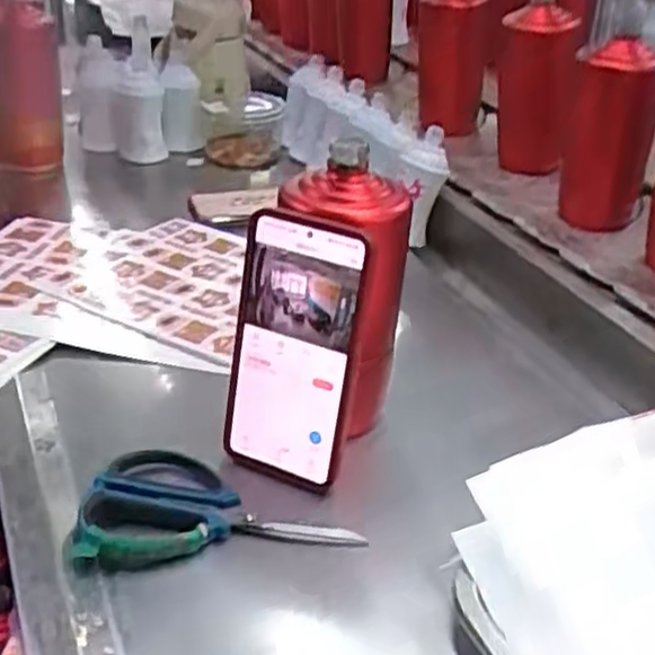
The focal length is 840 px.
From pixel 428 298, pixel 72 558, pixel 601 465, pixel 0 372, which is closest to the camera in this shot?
pixel 72 558

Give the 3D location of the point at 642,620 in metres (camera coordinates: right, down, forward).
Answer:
(0.165, 0.154, 0.439)

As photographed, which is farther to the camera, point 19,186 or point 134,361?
point 19,186

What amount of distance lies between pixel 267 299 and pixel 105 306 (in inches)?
10.21

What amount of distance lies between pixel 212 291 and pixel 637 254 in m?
0.418

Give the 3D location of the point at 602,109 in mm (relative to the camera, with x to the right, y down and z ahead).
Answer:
(280, -221, 854)

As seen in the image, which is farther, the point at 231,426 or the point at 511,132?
the point at 511,132

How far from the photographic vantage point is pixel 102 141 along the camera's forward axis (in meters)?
1.178

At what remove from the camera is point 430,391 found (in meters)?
0.657

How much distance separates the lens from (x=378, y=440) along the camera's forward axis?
23.08 inches

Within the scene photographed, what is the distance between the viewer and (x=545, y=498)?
19.43 inches

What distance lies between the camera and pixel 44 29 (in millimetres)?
1037

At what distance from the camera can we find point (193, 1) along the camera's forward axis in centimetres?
113.4

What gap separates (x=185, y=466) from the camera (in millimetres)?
542

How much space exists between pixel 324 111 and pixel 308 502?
0.697 metres

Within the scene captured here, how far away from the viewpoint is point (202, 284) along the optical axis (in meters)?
0.772

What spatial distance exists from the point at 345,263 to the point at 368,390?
0.103m

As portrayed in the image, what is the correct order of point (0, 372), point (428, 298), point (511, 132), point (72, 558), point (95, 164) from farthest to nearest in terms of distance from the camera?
point (95, 164) > point (511, 132) > point (428, 298) > point (0, 372) > point (72, 558)

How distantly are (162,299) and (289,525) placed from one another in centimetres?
30.3

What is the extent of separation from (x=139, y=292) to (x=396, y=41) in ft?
3.121

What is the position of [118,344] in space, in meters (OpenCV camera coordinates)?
(-0.166, 0.014, 0.676)

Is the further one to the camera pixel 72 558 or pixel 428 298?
pixel 428 298

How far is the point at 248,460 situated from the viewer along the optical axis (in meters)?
0.553
